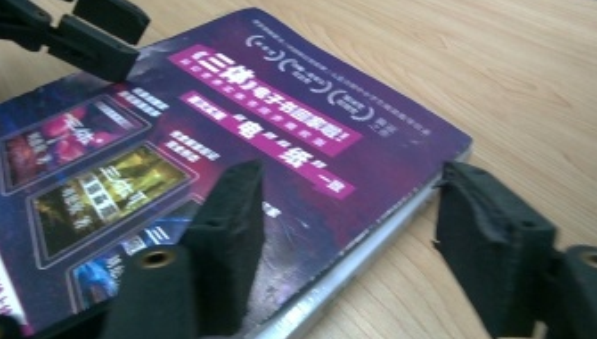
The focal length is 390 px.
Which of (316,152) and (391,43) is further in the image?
(391,43)

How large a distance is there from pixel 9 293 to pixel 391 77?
0.241 meters

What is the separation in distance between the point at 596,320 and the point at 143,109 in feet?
0.699

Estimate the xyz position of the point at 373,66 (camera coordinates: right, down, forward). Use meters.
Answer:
(0.056, -0.076, 0.283)

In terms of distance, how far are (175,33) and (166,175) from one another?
18.6cm

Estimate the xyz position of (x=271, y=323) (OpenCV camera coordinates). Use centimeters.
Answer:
(-1.0, 5.6, 14.2)

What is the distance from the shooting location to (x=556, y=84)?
26.3 centimetres

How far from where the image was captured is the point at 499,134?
231mm

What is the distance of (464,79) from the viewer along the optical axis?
10.65 inches

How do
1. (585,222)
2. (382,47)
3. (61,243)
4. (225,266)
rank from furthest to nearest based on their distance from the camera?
(382,47) > (585,222) > (61,243) > (225,266)

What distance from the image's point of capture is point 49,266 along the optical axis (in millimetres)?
156

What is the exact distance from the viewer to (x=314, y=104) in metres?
0.215

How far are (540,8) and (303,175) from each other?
0.315 meters

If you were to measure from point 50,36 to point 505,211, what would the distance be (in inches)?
8.60

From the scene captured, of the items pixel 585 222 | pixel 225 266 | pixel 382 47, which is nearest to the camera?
pixel 225 266

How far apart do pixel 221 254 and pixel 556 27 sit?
0.368 m

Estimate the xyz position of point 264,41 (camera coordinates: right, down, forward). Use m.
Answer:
(-0.022, -0.085, 0.257)

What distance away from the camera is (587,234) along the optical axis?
183 mm

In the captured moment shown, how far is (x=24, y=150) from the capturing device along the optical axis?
197 millimetres

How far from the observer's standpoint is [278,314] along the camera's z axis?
143 mm

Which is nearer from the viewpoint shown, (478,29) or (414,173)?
(414,173)

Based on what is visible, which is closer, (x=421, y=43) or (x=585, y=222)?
(x=585, y=222)

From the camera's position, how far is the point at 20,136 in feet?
0.667
